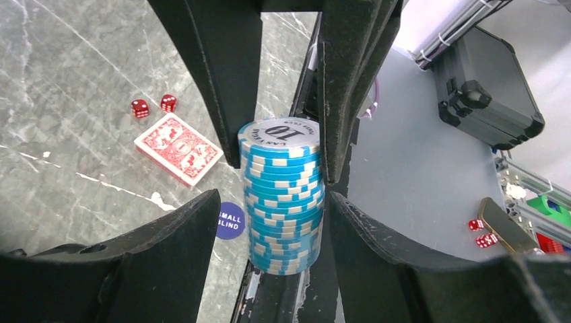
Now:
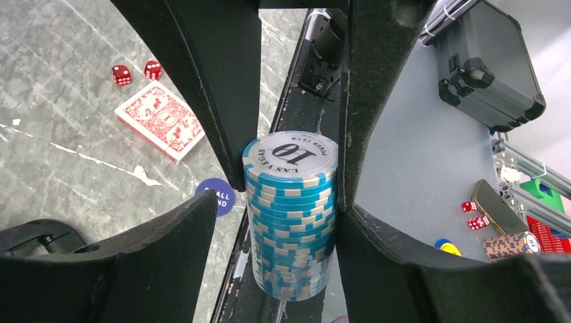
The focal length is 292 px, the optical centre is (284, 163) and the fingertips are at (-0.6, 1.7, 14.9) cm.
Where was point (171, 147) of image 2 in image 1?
[185, 174]
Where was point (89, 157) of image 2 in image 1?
[111, 185]
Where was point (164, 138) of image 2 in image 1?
[179, 165]
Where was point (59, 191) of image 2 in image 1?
[83, 217]
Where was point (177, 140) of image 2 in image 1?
[191, 167]
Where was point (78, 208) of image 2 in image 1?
[100, 233]
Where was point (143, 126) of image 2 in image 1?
[160, 154]
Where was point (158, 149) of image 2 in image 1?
[173, 175]
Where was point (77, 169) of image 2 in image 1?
[99, 196]
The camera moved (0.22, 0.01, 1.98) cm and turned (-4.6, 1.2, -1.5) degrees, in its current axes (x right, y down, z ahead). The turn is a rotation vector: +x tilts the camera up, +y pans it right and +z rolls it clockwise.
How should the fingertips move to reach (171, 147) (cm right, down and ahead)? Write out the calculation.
Match in image 1: (185, 174)
Lens distortion: small
Corrected for the turn = (185, 174) rotated by (4.6, -1.2, 1.5) degrees = (178, 148)
Shift in x = 178 - 171 = 7 px, too small to triangulate
Depth by eye ≈ 33.3 cm
Right of the camera = (x - centre x) × depth / focal length = (171 - 284) × 33.3 / 292 = -12.9 cm
Down from the camera = (y - centre y) × depth / focal length = (147 - 163) × 33.3 / 292 = -1.8 cm
From the fingertips = (right, down, depth) - fingertips = (-12.9, -1.8, 33.3) - (-0.6, 1.7, 14.9) = (-12.3, -3.5, 18.4) cm
Between the fingers? no
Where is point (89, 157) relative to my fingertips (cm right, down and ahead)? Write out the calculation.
Match in image 1: (111, 185)
Lens distortion: small
Corrected for the turn = (111, 185) rotated by (4.6, -1.2, 1.5) degrees = (103, 157)
Shift in x = 103 - 89 = 14 px
Pixels from centre = 103 - 284 = -181 px
Depth = (focal length × move right - pixels from centre × move ahead) / shift = (292 × 0.22 - (-181) × 1.98) / 14 = (64.24 - (-358.38)) / 14 = 422.62 / 14 = 30.2 cm
Right of the camera ≈ -20.5 cm
Down from the camera ≈ -0.6 cm
From the fingertips = (right, down, depth) - fingertips = (-20.5, -0.6, 30.2) - (-0.6, 1.7, 14.9) = (-19.9, -2.3, 15.3) cm
Between the fingers? no
